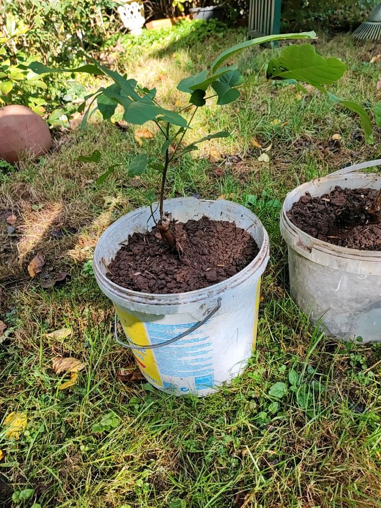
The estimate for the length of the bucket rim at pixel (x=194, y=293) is 26.6 centimeters.
